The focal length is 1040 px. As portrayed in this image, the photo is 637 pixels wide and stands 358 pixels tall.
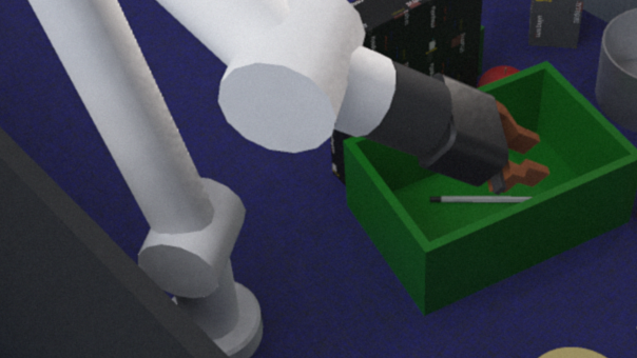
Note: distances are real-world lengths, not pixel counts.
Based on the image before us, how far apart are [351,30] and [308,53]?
0.06 metres

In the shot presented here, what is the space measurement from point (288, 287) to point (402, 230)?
0.569 ft

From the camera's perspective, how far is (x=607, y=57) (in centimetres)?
138.9

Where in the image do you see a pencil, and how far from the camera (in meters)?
(478,199), 1.341 meters

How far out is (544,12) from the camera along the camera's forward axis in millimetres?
1506

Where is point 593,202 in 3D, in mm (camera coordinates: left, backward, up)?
(-329, -1241, -29)

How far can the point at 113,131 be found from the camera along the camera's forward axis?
0.96 meters

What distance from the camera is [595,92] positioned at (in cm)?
147.9

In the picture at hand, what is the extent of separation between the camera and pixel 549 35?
153.5 cm

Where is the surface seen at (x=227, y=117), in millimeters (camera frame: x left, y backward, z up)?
(66, -761, 45)

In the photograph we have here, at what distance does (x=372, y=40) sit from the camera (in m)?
1.20

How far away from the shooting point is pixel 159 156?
0.99 meters

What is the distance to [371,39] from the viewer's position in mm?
1196
